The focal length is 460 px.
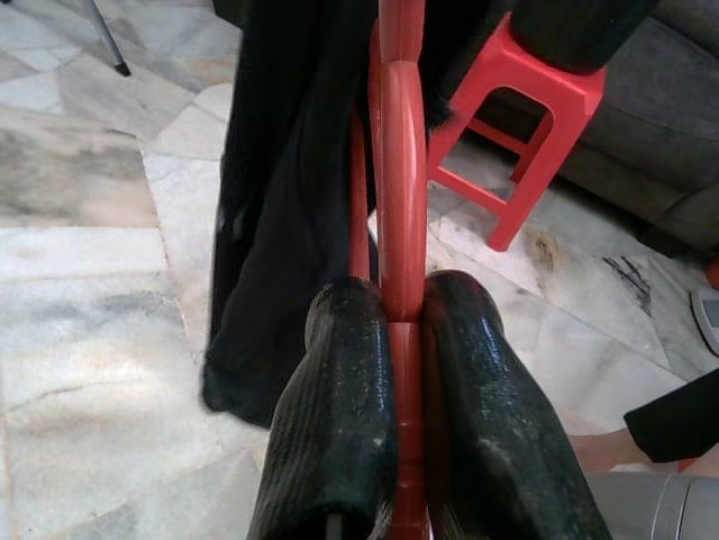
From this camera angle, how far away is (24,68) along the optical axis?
1.077 m

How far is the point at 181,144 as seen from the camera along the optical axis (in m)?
1.077

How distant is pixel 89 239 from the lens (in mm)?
864

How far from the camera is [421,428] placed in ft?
0.247

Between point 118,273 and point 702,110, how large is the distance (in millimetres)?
1396

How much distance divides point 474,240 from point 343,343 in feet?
3.932

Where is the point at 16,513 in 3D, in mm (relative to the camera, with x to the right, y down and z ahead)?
(-464, 323, 600)

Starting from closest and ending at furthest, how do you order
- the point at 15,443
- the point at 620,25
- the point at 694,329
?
1. the point at 15,443
2. the point at 620,25
3. the point at 694,329

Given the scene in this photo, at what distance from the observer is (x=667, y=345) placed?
120.5 centimetres

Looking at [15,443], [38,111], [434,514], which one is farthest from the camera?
[38,111]

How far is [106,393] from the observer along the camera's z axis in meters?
0.716

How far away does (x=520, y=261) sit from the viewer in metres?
1.227

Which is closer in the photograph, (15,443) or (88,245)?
(15,443)

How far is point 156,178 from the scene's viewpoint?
997mm

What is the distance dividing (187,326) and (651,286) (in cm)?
128.0

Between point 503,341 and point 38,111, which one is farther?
point 38,111

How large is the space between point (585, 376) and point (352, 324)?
113.6 cm

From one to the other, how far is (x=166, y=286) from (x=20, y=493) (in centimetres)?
37.6

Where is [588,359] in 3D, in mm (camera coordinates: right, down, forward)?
(537, 216, 1090)

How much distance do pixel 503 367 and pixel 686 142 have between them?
1402 mm

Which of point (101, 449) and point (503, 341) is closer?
point (503, 341)

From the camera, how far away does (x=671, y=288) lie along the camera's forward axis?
1.359 m

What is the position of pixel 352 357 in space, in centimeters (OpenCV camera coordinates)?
(-0.2, 1.2, 6.5)
